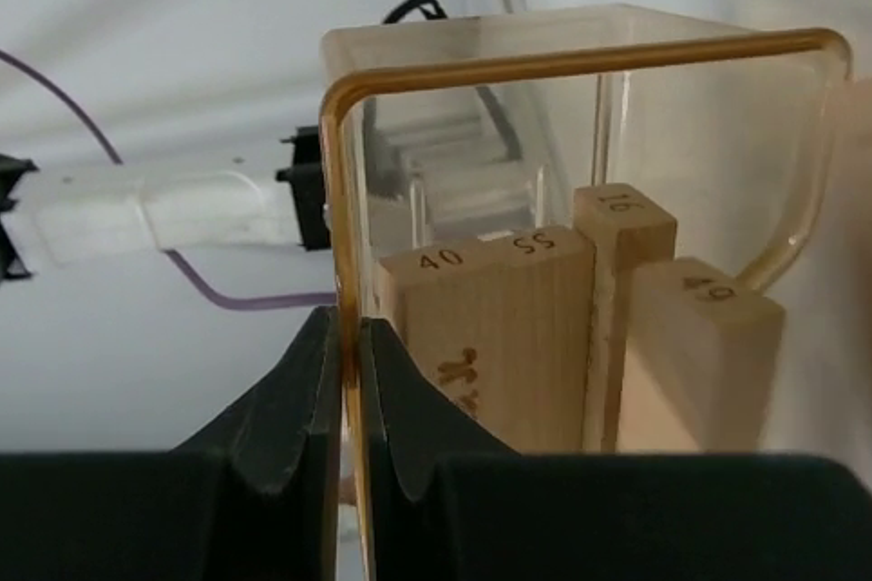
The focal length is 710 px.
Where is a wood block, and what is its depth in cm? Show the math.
Location: (702, 333)
Endpoints: (629, 351), (775, 363)
Size in the image = √((775 - 629)² + (363 - 351)²) = 146 px
Physical size ≈ 2.5 cm
Distance from the camera = focal length · physical size / size in the image = 710 · 2.5 / 146 = 12.2 cm
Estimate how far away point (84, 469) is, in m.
0.033
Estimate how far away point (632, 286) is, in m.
0.133
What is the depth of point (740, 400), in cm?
11.5
